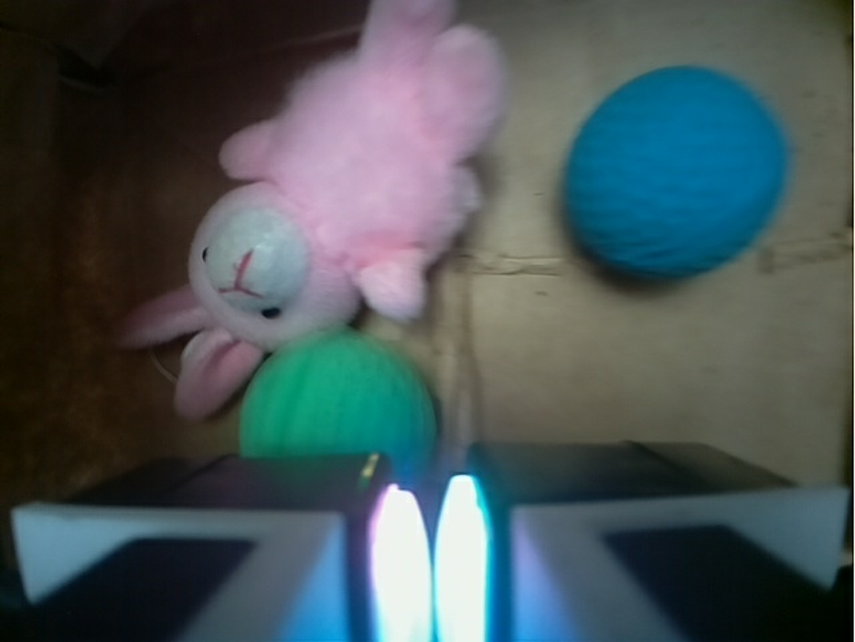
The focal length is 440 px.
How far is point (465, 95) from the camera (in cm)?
7.4
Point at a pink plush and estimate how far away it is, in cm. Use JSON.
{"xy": [361, 193], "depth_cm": 8.0}
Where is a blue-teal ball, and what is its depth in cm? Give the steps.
Location: (675, 173)
Edge pixels: (600, 260), (748, 91)
Size in the image = √((748 − 600)² + (260 − 91)²) = 225 px
Actual size ≈ 3.9 cm
Depth = focal length × actual size ÷ size in the image = 440 × 3.9 ÷ 225 = 7.6 cm
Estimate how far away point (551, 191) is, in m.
0.11
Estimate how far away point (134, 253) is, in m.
0.12
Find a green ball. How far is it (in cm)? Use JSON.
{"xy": [337, 393], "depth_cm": 8.3}
